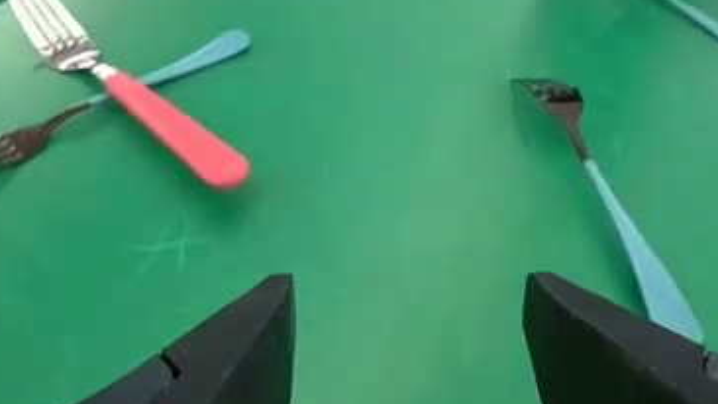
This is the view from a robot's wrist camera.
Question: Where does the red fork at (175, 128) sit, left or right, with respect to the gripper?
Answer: left

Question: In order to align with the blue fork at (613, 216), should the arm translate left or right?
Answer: right

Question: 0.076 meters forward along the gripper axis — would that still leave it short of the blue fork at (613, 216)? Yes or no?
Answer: yes

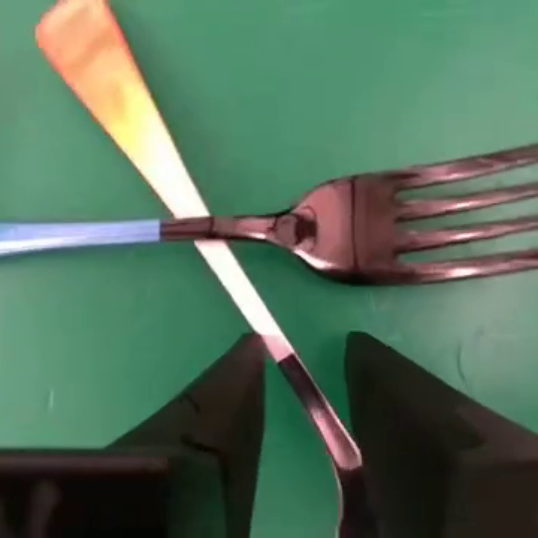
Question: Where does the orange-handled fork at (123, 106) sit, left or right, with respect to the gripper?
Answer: left

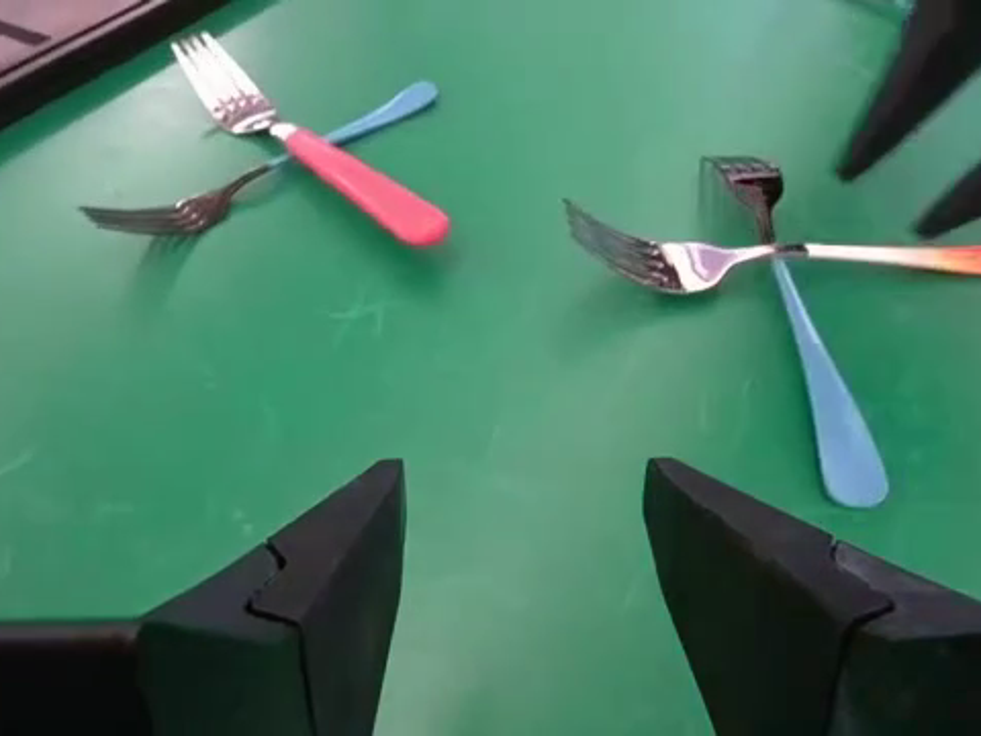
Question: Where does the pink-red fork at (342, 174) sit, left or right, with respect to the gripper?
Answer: left

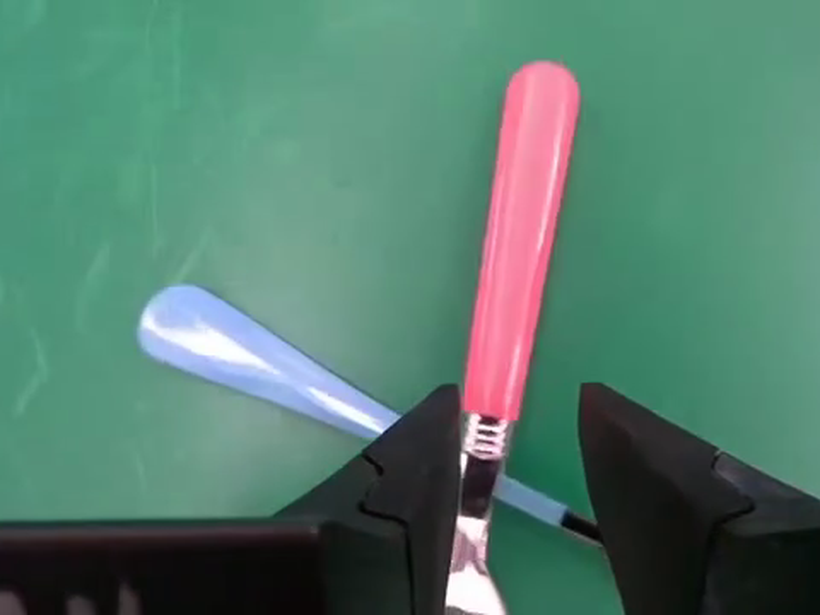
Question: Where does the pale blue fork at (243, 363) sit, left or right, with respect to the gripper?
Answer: left

